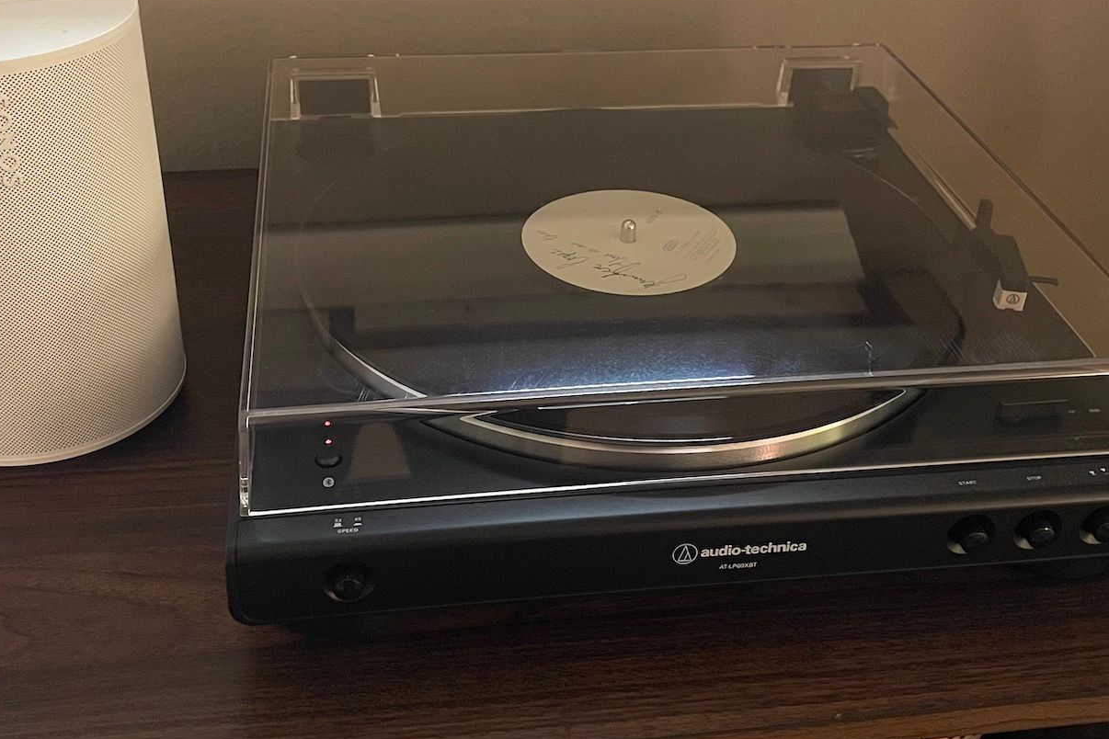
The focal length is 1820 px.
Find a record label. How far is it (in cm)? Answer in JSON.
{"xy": [629, 243], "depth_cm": 77.7}
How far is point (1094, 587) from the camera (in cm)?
73.0
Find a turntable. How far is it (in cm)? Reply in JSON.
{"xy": [673, 336], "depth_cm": 71.7}
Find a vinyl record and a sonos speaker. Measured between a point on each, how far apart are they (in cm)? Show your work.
Vinyl record: at (643, 319), depth ≈ 72.6 cm
Sonos speaker: at (2, 198), depth ≈ 69.0 cm
Gap across the image ≈ 24.9 cm
Depth gap = 72.6 − 69.0 = 3.6 cm
Distance = √(gap across the image² + depth gap²) = √(24.9² + 3.6²) = 25.2 cm
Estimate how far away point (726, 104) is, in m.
0.932
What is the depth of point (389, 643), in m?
0.689
